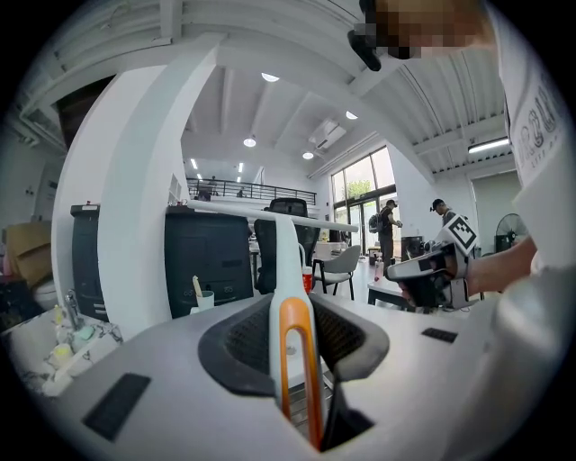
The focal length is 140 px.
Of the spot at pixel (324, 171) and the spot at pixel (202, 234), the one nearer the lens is the spot at pixel (202, 234).
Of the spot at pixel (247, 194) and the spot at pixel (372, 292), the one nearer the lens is the spot at pixel (372, 292).
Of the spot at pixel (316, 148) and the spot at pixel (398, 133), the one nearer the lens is the spot at pixel (398, 133).
